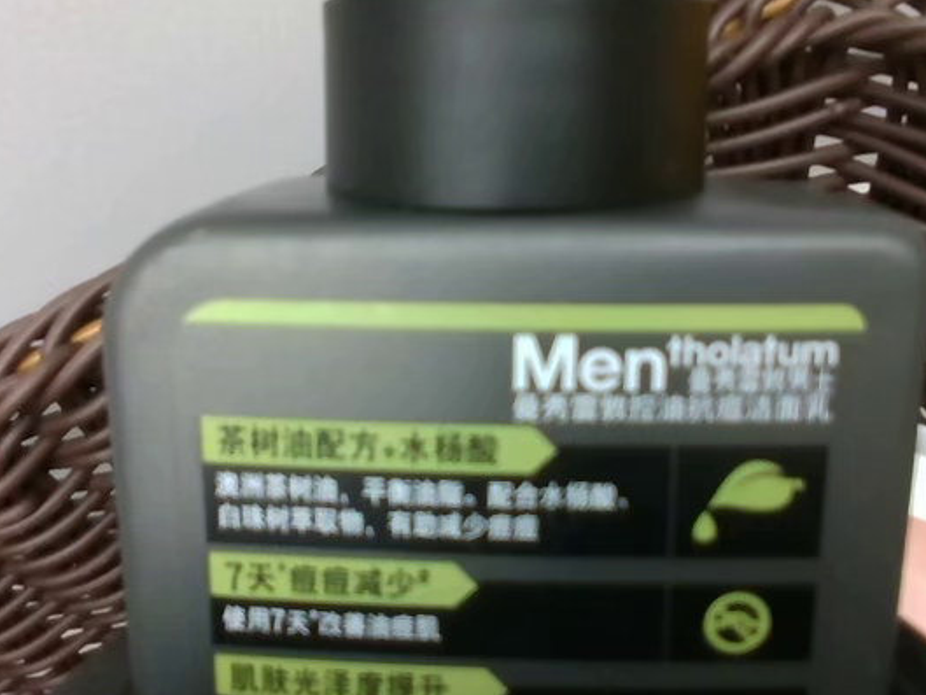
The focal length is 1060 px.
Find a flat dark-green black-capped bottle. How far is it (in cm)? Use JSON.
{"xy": [510, 468], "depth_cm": 7.4}
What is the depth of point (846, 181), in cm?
17.9
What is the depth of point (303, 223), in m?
0.073
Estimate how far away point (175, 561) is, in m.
0.078
